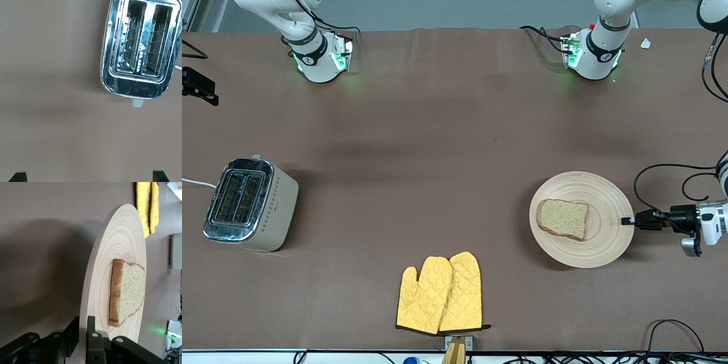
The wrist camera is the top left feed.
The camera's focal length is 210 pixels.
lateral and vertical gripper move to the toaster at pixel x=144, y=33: Right: 9.2 centimeters, up: 15.6 centimeters.
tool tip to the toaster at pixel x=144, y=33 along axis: 27.2 centimeters.
